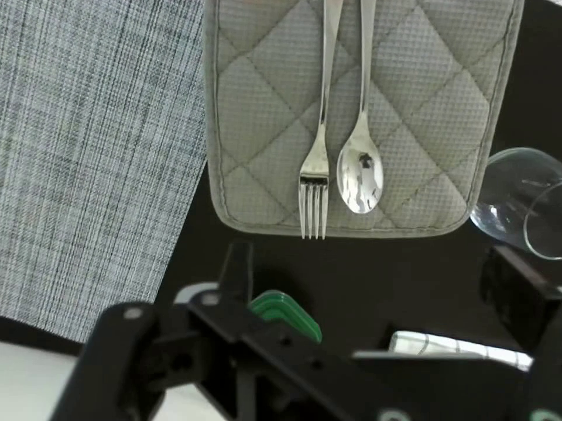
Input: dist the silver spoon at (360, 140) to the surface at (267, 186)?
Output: 2.9 in
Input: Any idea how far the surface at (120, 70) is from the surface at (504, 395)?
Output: 15.1 in
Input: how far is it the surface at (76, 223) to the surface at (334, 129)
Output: 11.0 in
